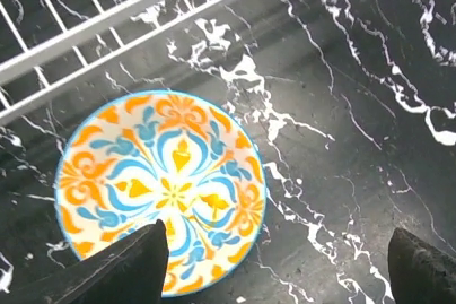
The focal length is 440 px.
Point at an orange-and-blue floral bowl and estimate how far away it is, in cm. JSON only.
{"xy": [157, 155], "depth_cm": 30.0}
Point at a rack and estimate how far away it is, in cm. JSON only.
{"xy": [22, 62], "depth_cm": 21.7}
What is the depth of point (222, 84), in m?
0.338
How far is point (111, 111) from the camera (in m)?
0.257
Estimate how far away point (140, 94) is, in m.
0.255
